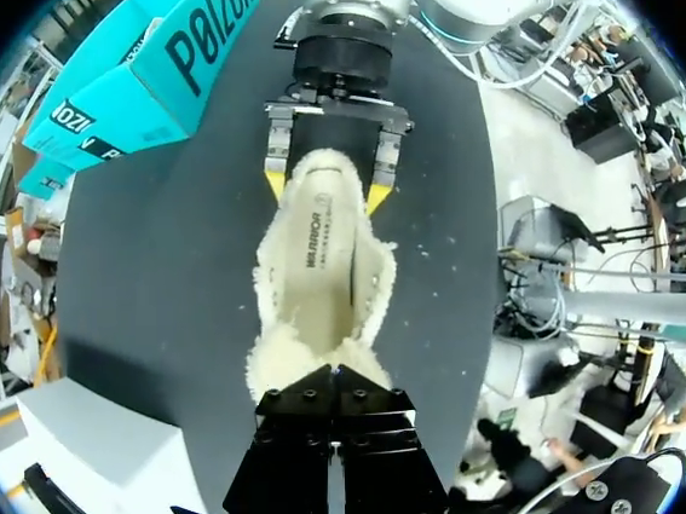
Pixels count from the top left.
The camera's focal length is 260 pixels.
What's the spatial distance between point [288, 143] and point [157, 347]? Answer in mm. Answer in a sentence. As the crow flies, point [288, 143] to point [157, 347] is 269 millimetres.
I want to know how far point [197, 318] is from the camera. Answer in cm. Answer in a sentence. Seen from the camera, point [197, 318] lies at a depth of 24.0 centimetres.
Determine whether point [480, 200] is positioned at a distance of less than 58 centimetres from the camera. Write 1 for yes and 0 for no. 1
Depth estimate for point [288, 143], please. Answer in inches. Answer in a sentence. Looking through the camera, point [288, 143] is about 8.6 inches away.
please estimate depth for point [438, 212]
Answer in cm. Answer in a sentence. Point [438, 212] lies at roughly 27.8 centimetres from the camera.
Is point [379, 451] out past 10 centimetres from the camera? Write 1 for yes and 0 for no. 0
